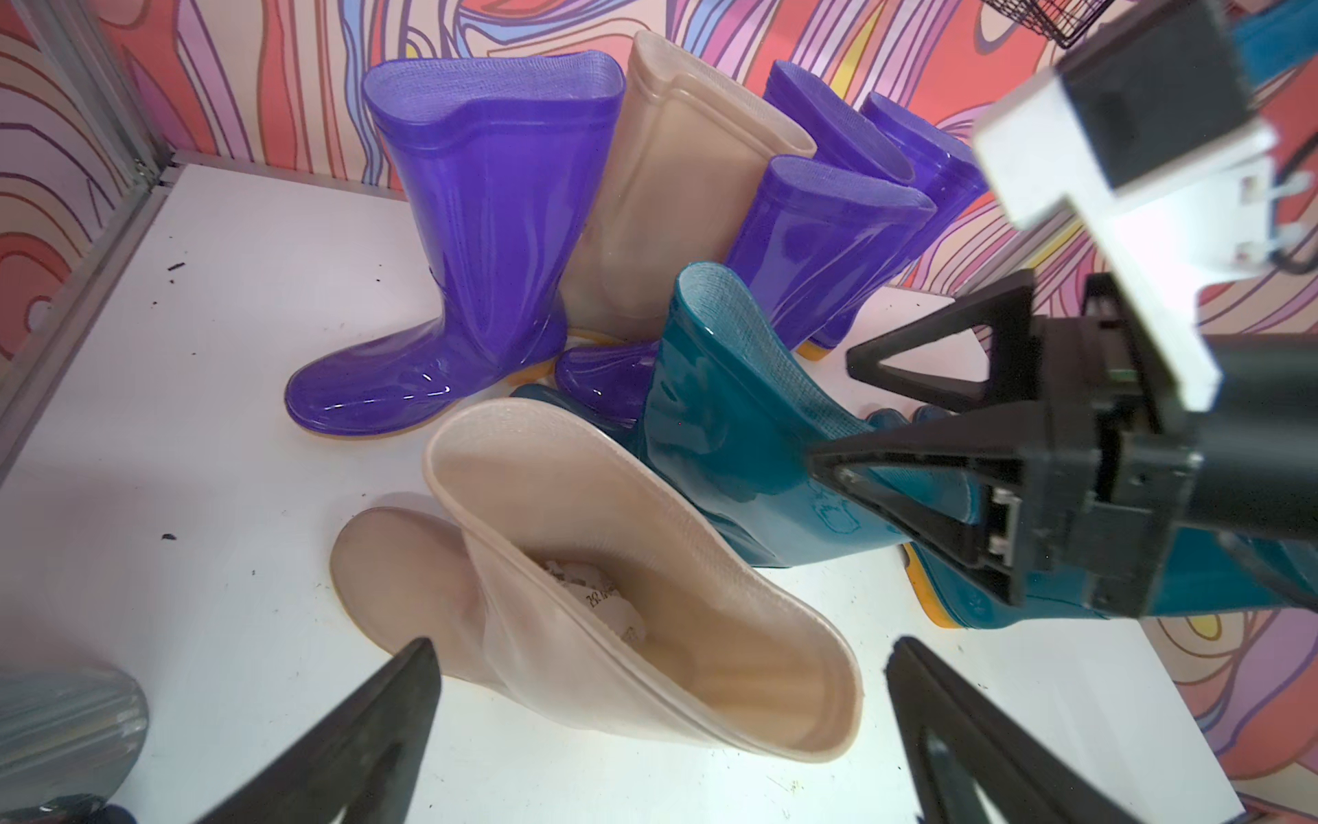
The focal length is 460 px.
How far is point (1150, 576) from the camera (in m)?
0.133
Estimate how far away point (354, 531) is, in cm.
32.7
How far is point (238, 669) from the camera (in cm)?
30.3
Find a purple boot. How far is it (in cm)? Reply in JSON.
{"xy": [496, 130], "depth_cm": 25.4}
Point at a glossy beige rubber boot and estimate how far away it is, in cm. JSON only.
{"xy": [738, 673], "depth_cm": 21.3}
